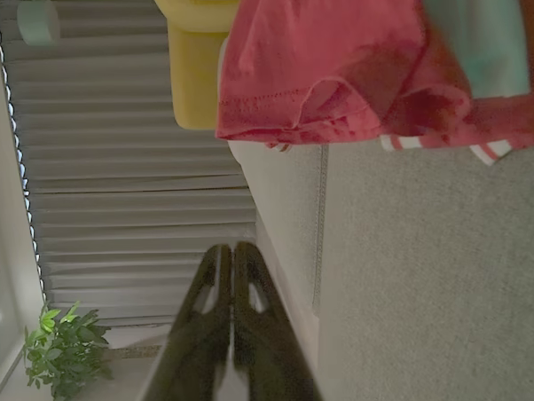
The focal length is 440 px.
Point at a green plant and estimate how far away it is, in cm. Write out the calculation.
Position in the image: (65, 355)
Opposite edges: (25, 364), (104, 356)
Size in pixels = sqrt((104 - 25)^2 + (364 - 356)^2) = 79 px
True size ≈ 59.4 cm
Depth = focal length * true size / size in pixels = 440 * 59.4 / 79 = 330.8 cm
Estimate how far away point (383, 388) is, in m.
0.261
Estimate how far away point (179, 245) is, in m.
4.025
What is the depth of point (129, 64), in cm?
347.3
